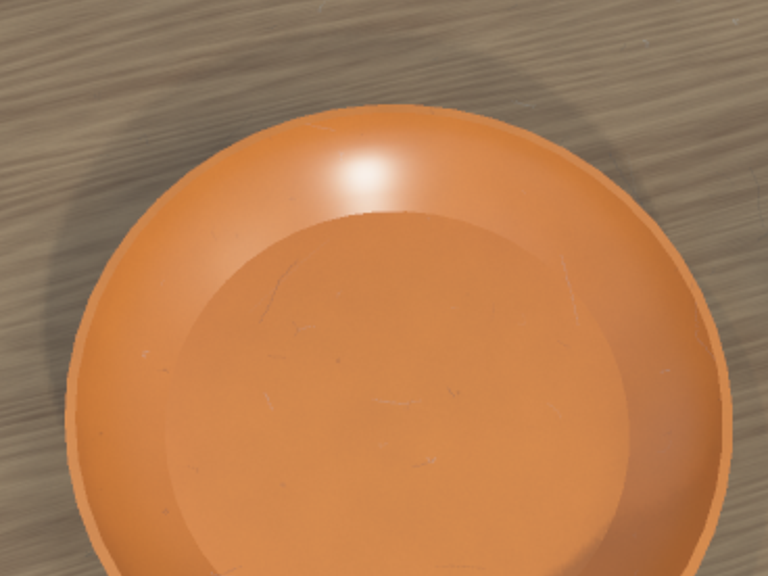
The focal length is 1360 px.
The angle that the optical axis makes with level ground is 67°.
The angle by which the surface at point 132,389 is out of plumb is 48°.
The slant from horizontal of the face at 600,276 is 41°.
